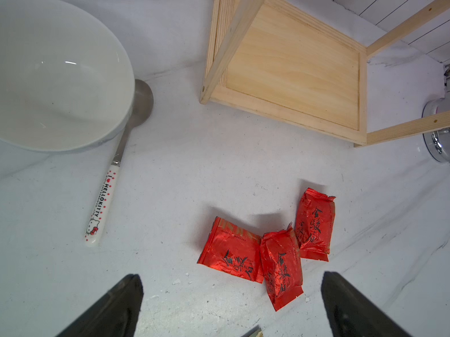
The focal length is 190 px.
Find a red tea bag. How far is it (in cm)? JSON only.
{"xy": [280, 258], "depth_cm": 24.6}
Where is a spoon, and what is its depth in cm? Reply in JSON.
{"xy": [143, 102], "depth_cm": 22.0}
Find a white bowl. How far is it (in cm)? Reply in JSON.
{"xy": [38, 72], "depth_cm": 18.6}
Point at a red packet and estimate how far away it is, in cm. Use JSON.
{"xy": [231, 253], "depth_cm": 23.6}
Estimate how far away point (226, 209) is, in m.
0.26
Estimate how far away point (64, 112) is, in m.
0.20
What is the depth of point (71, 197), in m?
0.20
